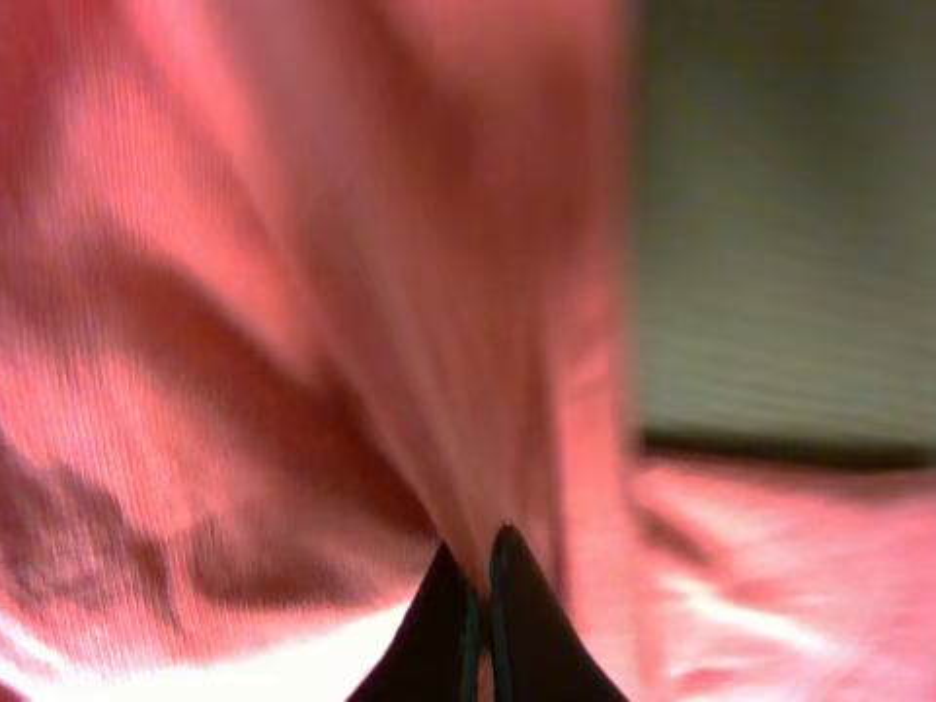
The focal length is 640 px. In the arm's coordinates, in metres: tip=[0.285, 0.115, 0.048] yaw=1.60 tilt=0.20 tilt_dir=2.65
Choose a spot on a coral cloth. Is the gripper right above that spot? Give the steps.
Coral cloth: pixel (242, 215)
Where the gripper would land: (459, 469)
Error right in the picture ≈ -0.041 m
Error up in the picture ≈ 0.051 m
Picture right, in the arm's axes = (cos(yaw), sin(yaw)) = (cos(1.60), sin(1.60)) = (-0.029, 1.000)
Picture up, in the arm's axes = (-sin(yaw), cos(yaw)) = (-1.000, -0.029)
Move = error right × picture right + error up × picture up = -0.041 × (-0.029, 1.000) + 0.051 × (-1.000, -0.029) = (-0.050, -0.042) m
New position = tip + move = (0.285, 0.115) + (-0.050, -0.042) = (0.235, 0.073) m
Length of the move = √((-0.050)² + (-0.042)²) = 0.065 m
Lined up (within 0.02 m)? 0.065 ≥ 0.02, so no
